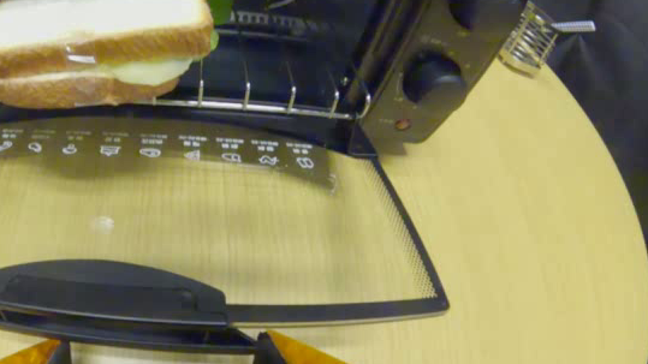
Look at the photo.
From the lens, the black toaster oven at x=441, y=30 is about 17.1 centimetres away.
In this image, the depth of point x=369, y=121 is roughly 22.8 centimetres.
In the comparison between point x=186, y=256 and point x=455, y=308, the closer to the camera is point x=186, y=256.
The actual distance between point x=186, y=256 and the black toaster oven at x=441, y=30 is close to 17.8 centimetres.
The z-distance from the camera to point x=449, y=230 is 26.0 centimetres.
